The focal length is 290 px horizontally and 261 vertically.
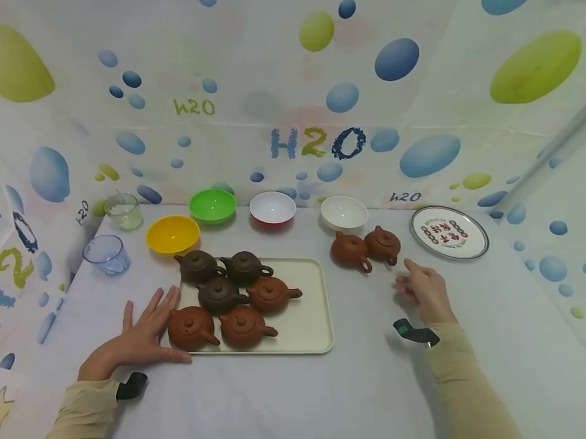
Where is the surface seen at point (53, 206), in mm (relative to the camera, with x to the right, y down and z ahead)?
(-486, -29, 549)

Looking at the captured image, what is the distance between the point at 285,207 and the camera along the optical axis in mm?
689

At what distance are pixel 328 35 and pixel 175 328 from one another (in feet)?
1.90

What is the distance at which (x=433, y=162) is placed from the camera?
0.69 meters

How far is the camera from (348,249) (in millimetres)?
643

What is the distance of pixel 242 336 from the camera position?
0.50 meters

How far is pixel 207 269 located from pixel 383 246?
37.7 centimetres

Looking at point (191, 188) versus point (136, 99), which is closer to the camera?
point (136, 99)

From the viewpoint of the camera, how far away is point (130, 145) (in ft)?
1.91

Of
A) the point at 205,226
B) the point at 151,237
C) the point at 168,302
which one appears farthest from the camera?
the point at 205,226

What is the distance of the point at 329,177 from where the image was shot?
0.71 m

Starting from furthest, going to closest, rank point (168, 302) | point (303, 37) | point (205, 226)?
1. point (205, 226)
2. point (168, 302)
3. point (303, 37)

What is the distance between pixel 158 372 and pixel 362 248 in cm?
46.3

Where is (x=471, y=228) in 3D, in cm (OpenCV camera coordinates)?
(43.8, 2.4, 77.2)

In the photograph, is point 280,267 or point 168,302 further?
point 280,267

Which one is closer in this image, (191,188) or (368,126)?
(368,126)

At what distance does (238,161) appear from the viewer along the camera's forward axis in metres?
0.65

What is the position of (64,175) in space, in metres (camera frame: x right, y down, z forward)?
(-0.493, -0.104, 0.586)

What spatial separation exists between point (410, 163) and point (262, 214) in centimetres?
35.7

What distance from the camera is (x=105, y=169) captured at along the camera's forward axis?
645mm

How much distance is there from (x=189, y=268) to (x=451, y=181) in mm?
641

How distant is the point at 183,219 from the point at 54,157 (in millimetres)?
293

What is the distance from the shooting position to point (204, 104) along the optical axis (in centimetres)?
53.3
